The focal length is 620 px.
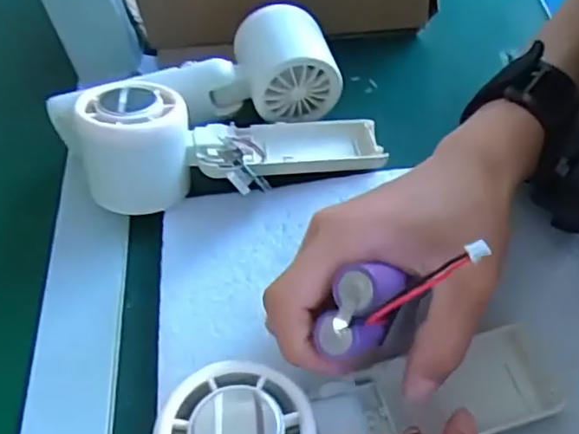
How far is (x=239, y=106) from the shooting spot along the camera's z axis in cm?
39.5

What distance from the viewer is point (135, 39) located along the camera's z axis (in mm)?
452

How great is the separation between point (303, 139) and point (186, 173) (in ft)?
0.24

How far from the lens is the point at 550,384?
26.9cm

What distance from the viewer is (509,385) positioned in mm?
267

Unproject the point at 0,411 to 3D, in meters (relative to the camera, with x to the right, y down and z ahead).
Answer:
(-0.283, 0.195, 0.648)

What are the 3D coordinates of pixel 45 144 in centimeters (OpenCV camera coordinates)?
(-15.6, -4.7, 42.8)

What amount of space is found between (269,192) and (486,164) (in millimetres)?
131

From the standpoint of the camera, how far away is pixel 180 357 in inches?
11.69

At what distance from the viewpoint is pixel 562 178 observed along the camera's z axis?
11.64 inches

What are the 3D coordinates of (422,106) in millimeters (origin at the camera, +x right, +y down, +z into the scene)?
(97, -79, 436)

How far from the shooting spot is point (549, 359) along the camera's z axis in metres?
0.28

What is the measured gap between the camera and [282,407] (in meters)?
0.23

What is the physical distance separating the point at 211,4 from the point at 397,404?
0.964 ft

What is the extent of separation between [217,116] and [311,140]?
6.2 centimetres

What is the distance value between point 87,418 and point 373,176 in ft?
0.63

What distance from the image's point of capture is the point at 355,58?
0.42 m
